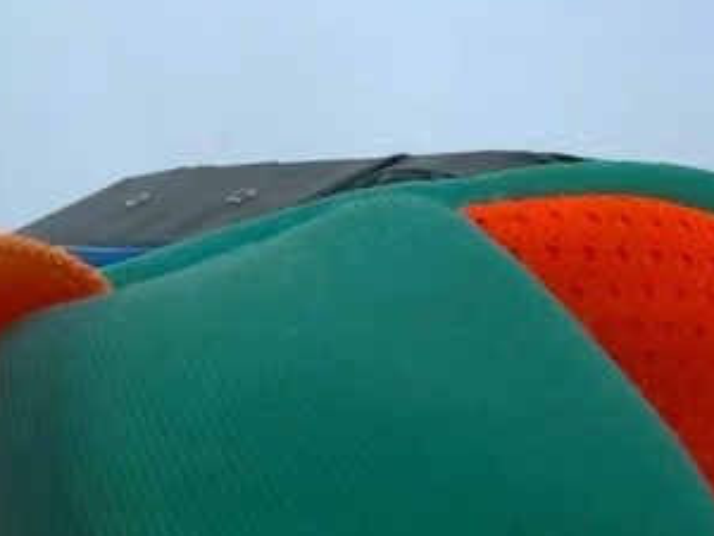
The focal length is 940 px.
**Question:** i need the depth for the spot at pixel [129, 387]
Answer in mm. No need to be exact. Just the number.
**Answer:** 64

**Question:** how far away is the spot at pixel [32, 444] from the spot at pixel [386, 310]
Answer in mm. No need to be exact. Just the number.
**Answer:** 26

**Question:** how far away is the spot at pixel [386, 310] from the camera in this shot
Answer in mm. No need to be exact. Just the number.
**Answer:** 66

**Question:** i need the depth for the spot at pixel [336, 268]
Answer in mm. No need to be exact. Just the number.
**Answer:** 69

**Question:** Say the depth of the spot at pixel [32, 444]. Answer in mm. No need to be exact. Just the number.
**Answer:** 65

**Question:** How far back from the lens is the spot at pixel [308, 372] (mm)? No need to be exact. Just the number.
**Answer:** 62

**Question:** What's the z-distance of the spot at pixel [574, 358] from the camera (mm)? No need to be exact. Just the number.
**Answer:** 65

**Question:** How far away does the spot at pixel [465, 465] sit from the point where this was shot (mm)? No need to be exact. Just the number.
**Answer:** 60

